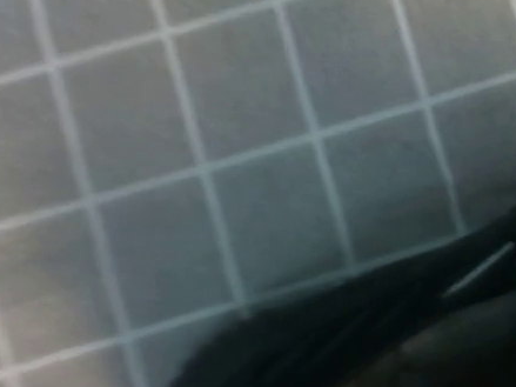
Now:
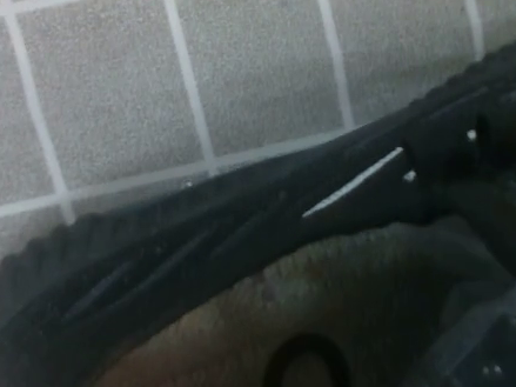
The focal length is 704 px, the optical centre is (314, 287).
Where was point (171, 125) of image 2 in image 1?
[323, 243]
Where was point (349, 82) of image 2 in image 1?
[460, 200]
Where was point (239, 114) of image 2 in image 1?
[374, 231]
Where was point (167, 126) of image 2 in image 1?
[320, 244]
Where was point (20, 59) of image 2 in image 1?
[212, 204]
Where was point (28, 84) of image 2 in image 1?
[218, 222]
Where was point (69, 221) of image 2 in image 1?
[246, 319]
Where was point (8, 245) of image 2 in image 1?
[204, 344]
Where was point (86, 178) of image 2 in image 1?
[258, 287]
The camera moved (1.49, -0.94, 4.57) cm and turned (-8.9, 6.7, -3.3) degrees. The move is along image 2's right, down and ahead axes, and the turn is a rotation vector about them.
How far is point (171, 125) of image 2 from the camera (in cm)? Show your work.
Match in image 1: (323, 243)
Lens distortion: small
Corrected for the turn = (323, 243) rotated by (8.9, -6.7, 3.3) degrees = (245, 129)
Disparity in x = 245 − 171 = 74 px
Pixels from centre = 245 − 314 = -69 px
Depth = (focal length × move right − pixels from centre × move ahead) / disparity = (704 × 1.49 − (-69) × 4.57) / 74 = (1048.96 − (-315.33)) / 74 = 1364.29 / 74 = 18.4 cm
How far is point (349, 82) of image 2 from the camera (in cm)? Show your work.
Match in image 1: (460, 200)
Lens distortion: small
Corrected for the turn = (460, 200) rotated by (8.9, -6.7, 3.3) degrees = (387, 95)
Disparity in x = 387 − 349 = 38 px
Pixels from centre = 387 − 314 = 73 px
Depth = (focal length × move right − pixels from centre × move ahead) / disparity = (704 × 1.49 − 73 × 4.57) / 38 = (1048.96 − 333.61) / 38 = 715.35 / 38 = 18.8 cm
